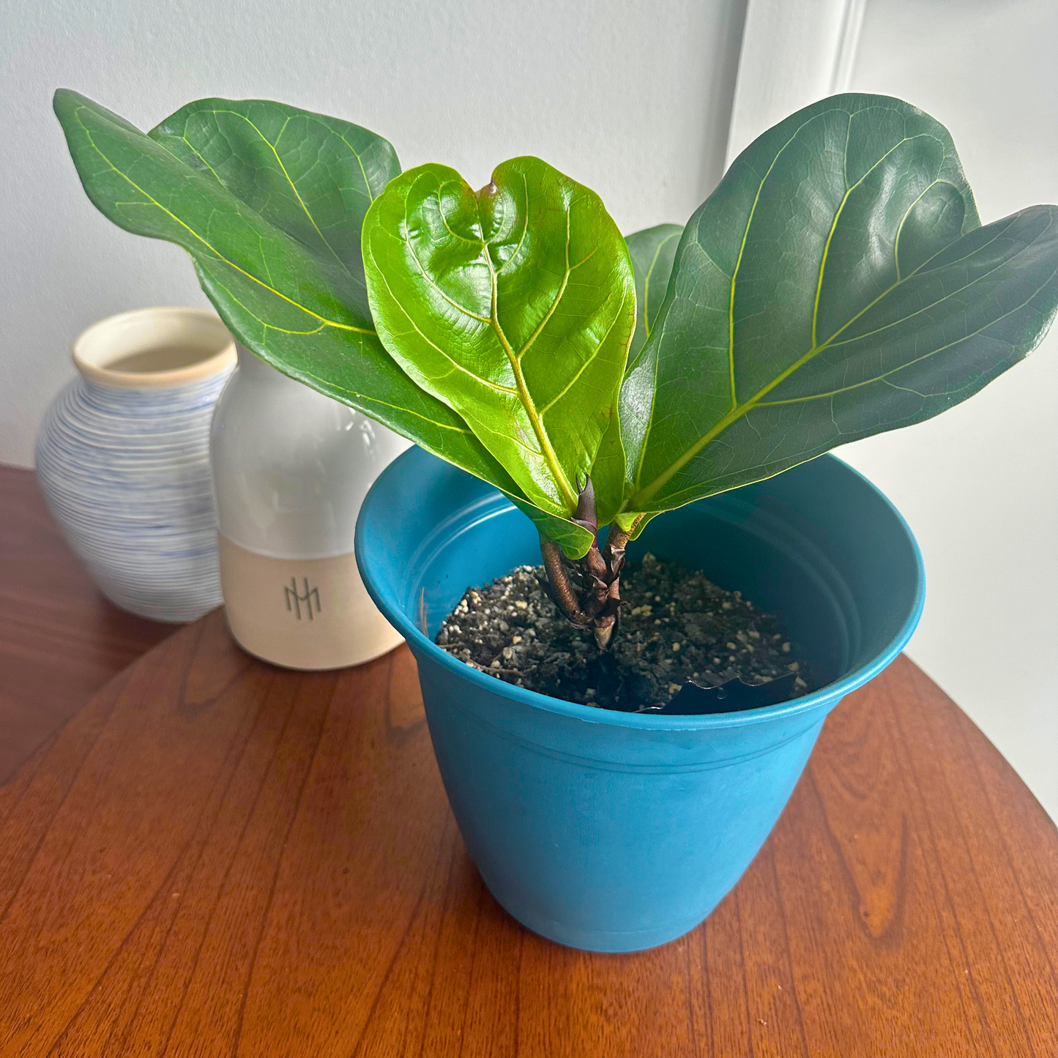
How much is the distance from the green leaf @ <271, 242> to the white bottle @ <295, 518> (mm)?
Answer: approx 205 mm
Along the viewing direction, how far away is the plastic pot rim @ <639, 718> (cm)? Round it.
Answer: It's roughly 42 cm from the lens.
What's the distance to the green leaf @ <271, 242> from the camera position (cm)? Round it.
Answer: It's about 43 cm away.
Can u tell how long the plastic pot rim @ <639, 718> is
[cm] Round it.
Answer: 16 cm or so.
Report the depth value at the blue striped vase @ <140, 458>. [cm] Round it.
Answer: Its depth is about 75 cm.
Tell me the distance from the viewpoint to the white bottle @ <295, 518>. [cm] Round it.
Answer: 62 cm, roughly.
